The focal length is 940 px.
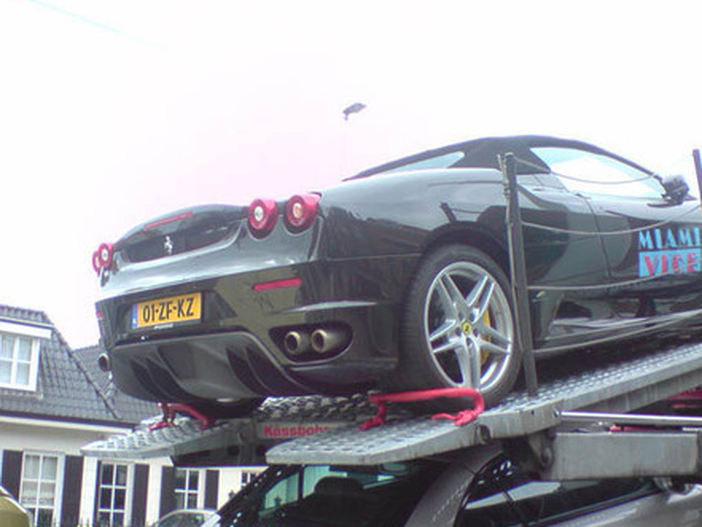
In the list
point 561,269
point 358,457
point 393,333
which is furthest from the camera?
point 561,269

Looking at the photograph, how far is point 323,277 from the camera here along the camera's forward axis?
11.8ft

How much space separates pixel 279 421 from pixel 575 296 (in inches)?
58.6

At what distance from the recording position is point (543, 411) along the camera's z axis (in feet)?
10.9

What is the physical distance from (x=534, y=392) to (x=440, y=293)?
55cm

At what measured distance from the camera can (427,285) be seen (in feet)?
12.3

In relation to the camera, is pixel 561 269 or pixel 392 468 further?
pixel 561 269

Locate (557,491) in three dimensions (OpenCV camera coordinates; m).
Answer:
(0.82, 0.90, 3.76)

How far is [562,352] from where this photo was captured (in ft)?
14.0

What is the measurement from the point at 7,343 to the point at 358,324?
19.2 m

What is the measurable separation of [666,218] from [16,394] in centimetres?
1829

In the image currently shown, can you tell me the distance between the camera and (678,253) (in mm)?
5088

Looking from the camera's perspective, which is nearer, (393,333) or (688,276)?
(393,333)

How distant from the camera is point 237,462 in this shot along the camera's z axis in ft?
14.9

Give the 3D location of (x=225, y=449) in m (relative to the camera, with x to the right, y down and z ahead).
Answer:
(-0.61, 0.90, 4.50)

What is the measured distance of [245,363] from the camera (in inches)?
148

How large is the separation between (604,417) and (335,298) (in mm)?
1095

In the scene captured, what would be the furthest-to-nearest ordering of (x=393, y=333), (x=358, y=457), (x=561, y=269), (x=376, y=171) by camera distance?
(x=376, y=171)
(x=561, y=269)
(x=393, y=333)
(x=358, y=457)

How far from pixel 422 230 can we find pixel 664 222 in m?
1.78

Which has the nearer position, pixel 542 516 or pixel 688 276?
pixel 542 516

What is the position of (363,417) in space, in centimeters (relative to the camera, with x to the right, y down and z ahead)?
(5, 62, 379)

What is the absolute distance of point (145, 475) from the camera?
22520 millimetres

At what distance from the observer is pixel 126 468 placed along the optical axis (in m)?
22.4
